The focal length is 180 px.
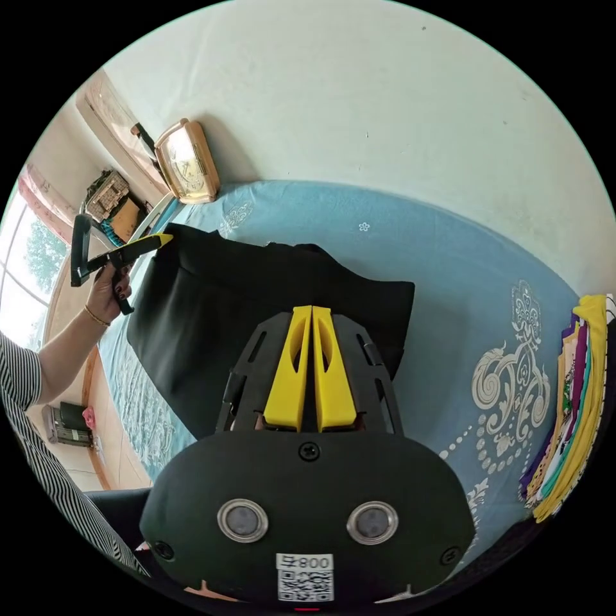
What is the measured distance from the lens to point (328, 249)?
306 millimetres

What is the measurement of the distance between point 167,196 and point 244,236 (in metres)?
0.642

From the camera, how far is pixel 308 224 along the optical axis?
34.2 cm

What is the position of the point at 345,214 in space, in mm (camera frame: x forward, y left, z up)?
(325, -70, 195)

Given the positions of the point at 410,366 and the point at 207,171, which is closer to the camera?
the point at 410,366

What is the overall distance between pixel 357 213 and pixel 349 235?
0.060 meters

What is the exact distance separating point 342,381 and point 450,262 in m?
0.296

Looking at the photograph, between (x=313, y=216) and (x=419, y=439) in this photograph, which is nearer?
(x=419, y=439)

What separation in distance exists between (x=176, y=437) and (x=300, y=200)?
595 millimetres

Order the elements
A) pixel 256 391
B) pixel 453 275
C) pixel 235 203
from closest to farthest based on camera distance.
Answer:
pixel 256 391, pixel 453 275, pixel 235 203

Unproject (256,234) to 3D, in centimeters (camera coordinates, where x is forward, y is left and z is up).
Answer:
(37.5, 12.2, 17.7)

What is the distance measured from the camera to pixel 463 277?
22.5 centimetres

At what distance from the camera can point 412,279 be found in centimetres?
24.8

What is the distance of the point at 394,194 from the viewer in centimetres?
31.9

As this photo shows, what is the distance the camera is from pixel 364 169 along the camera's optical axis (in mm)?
317

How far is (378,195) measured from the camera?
32.1 cm

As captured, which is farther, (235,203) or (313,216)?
(235,203)

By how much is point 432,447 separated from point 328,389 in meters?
0.233

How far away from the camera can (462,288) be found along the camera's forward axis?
221mm

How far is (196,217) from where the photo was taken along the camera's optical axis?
0.512 metres

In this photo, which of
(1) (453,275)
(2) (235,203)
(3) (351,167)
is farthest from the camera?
(2) (235,203)

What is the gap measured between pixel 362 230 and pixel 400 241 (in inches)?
2.77

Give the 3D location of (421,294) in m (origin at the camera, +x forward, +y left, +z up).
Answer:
(0.238, -0.166, 0.026)
